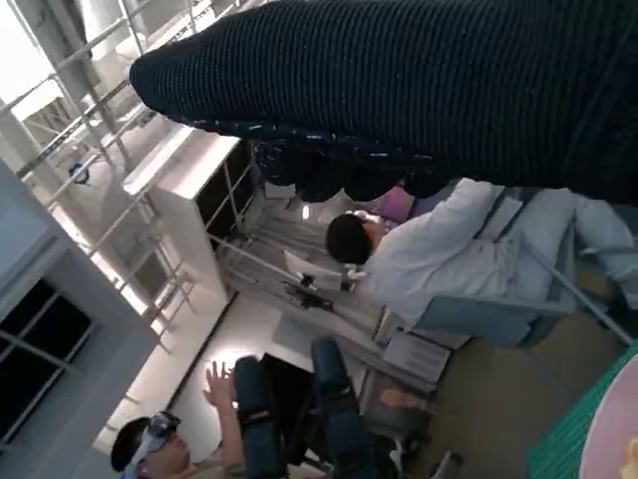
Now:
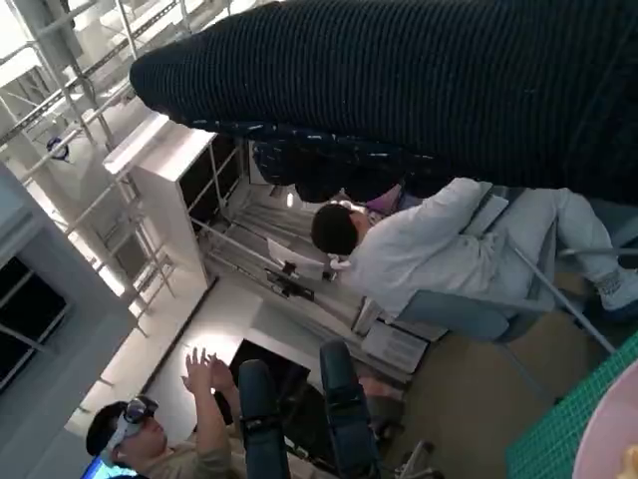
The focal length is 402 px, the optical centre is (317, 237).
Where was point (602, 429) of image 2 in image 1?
[608, 424]
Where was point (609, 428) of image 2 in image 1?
[615, 423]
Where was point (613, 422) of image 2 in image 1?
[619, 417]
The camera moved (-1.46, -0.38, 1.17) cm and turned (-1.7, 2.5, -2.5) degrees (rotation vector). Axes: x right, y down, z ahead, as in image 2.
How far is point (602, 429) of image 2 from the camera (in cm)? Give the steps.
In image 1: (608, 424)
Lens distortion: small
With the camera's turn undone = (608, 424) rotated by (1.7, -2.5, 2.5) degrees = (571, 416)
Parallax in x = 571 - 602 = -31 px
Pixels from centre = 571 - 317 = 254 px
Depth = (focal length * move right - pixels from centre * move ahead) / parallax = (402 * (-1.46) - 254 * 1.17) / (-31) = (-586.92 - 297.18) / (-31) = -884.1 / (-31) = 28.5 cm
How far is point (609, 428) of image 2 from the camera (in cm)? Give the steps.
In image 1: (615, 423)
Lens distortion: small
With the camera's turn undone = (615, 423) rotated by (1.7, -2.5, 2.5) degrees = (577, 415)
Parallax in x = 577 - 609 = -32 px
Pixels from centre = 577 - 317 = 260 px
Depth = (focal length * move right - pixels from centre * move ahead) / parallax = (402 * (-1.46) - 260 * 1.17) / (-32) = (-586.92 - 304.2) / (-32) = -891.12 / (-32) = 27.8 cm
